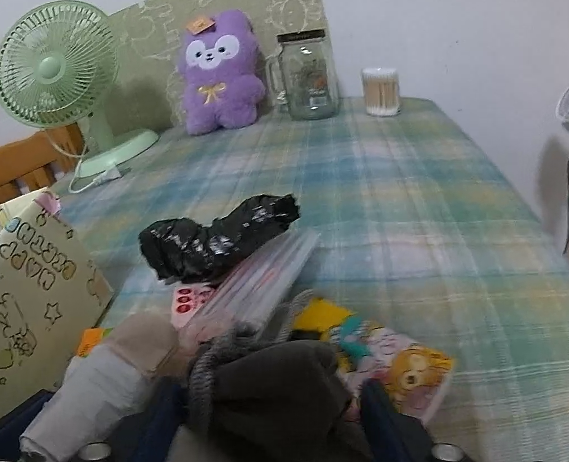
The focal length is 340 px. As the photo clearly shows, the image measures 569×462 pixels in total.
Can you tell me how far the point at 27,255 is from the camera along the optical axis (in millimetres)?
156

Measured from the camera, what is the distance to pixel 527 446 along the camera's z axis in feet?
0.328

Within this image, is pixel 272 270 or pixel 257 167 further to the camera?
pixel 257 167

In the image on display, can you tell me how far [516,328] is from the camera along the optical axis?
15.2 centimetres

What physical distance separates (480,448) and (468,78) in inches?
24.64

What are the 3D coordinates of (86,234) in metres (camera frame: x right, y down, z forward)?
(-0.218, -0.004, 0.337)

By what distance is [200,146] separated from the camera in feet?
1.633

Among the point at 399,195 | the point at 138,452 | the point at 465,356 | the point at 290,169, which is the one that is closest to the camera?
the point at 138,452

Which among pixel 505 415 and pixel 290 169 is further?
pixel 290 169

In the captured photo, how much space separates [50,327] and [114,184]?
330 millimetres

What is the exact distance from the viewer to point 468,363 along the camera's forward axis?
142mm

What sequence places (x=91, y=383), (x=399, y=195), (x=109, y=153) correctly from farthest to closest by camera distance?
(x=109, y=153) > (x=399, y=195) > (x=91, y=383)

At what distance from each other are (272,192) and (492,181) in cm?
21.4

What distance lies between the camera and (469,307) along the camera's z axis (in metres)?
0.172

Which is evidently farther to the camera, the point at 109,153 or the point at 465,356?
the point at 109,153

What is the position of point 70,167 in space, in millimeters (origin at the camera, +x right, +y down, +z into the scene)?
(-487, -171, 681)

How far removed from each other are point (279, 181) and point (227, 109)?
24.8 centimetres

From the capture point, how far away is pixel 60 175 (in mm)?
731

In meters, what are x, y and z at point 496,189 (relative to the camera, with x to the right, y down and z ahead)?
(0.195, -0.047, 0.275)

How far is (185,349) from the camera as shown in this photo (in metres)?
0.138

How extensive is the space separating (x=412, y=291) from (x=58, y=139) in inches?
30.73

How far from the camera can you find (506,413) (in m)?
0.116

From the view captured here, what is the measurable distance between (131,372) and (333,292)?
0.408 feet
